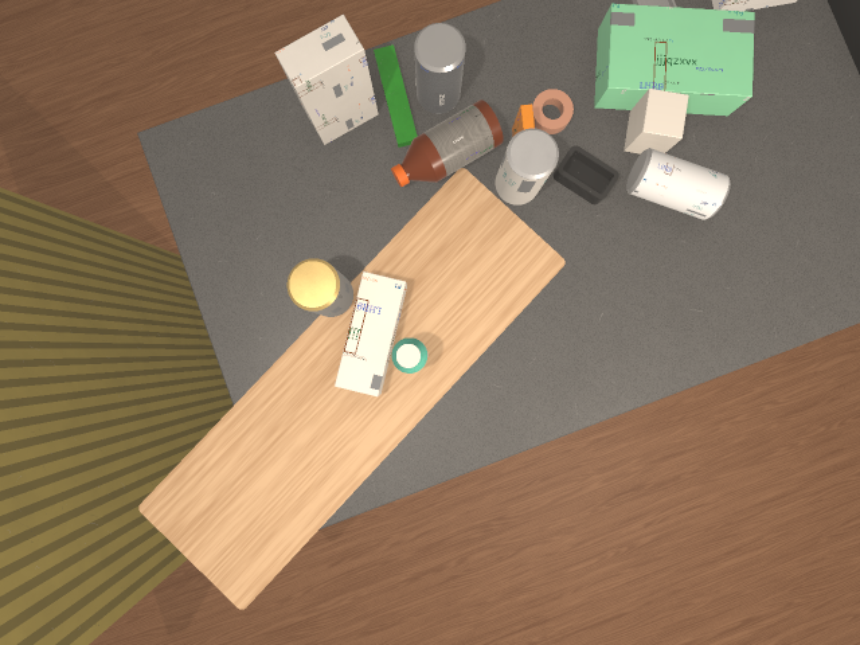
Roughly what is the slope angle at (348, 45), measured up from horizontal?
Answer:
About 0 degrees
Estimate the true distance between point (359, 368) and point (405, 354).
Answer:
About 10 centimetres
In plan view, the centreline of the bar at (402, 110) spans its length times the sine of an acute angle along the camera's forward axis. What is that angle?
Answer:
About 76 degrees
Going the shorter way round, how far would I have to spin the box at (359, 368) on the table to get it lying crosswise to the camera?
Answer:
About 76 degrees
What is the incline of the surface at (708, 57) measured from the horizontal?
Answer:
About 0 degrees
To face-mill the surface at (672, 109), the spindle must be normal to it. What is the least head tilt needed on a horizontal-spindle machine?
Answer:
About 90 degrees
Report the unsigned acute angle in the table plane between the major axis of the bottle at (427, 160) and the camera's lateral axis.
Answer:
About 31 degrees
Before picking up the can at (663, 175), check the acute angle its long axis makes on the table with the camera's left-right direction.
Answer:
About 20 degrees
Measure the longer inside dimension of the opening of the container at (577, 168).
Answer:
About 7 centimetres
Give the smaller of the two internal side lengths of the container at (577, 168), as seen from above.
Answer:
About 4 centimetres
